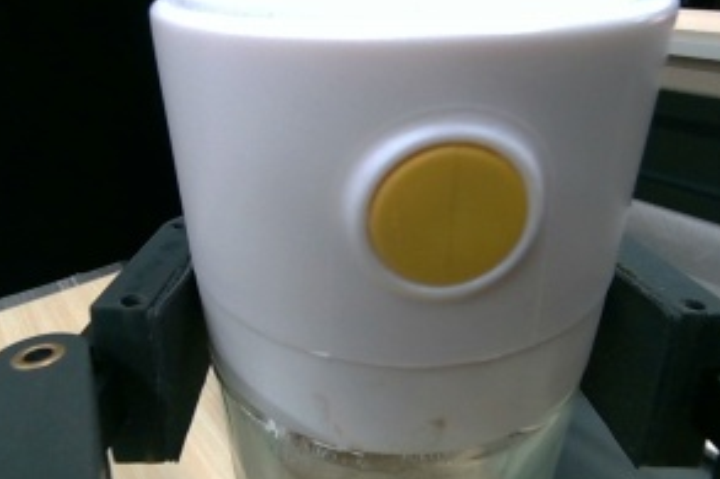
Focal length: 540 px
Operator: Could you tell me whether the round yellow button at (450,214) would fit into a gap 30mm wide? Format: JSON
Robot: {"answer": true}
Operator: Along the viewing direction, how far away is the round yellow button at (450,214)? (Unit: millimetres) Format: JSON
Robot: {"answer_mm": 49}
